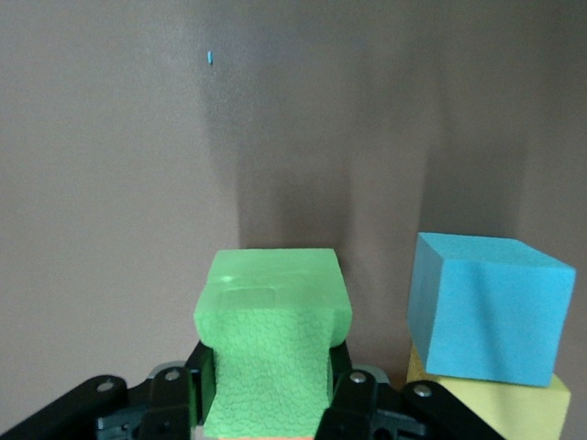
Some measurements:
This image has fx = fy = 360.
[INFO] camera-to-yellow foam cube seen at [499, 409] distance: 7 inches.
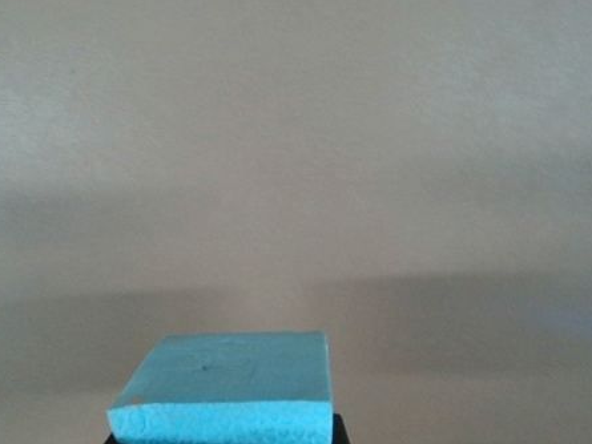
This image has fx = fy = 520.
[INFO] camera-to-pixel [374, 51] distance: 12 inches.
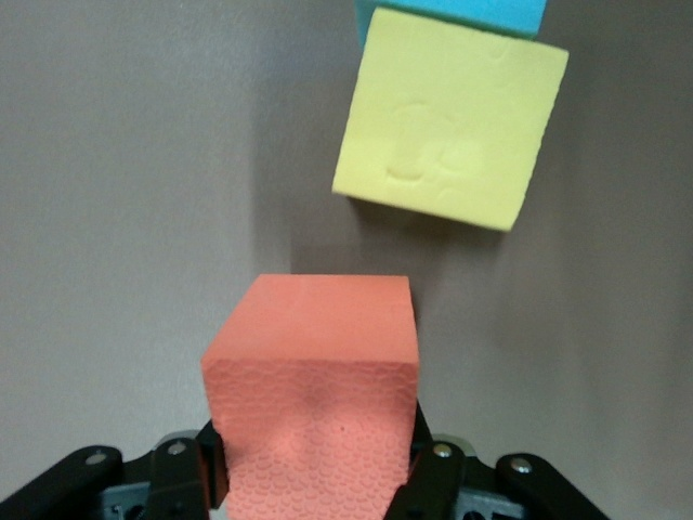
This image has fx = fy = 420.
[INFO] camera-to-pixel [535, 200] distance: 8 inches.
